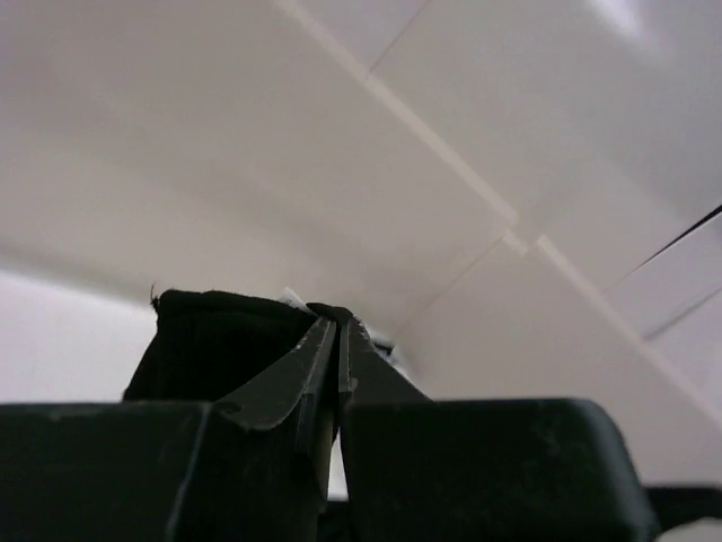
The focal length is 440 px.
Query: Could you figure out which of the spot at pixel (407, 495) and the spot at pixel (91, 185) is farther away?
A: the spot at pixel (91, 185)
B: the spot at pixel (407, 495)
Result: A
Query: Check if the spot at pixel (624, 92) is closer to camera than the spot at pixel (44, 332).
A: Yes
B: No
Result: B
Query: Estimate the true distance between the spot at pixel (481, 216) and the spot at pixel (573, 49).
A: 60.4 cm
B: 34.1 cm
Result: B
